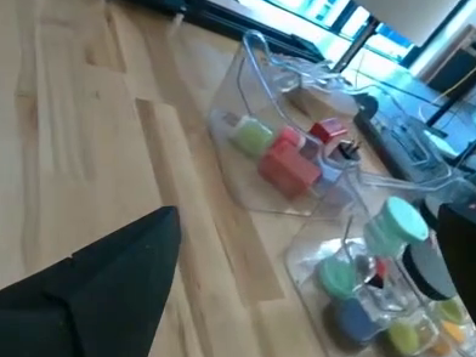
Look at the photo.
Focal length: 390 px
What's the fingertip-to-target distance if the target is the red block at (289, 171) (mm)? 309
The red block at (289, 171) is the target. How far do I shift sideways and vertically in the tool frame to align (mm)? 1 to the left, 111 down
